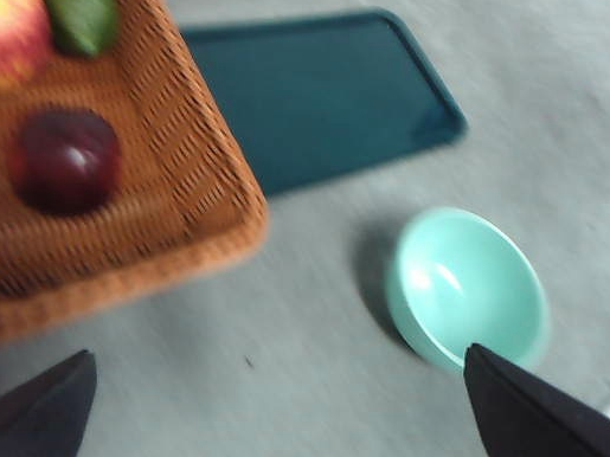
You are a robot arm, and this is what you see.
If a conveyor moved the dark maroon plum sideways until it reached the gripper, would it carry the dark maroon plum left or right in the camera image?
A) left B) right
=> B
Which gripper side, right or left, should face away from the dark maroon plum for a sideways push, as the camera sees it?
A) right B) left
=> A
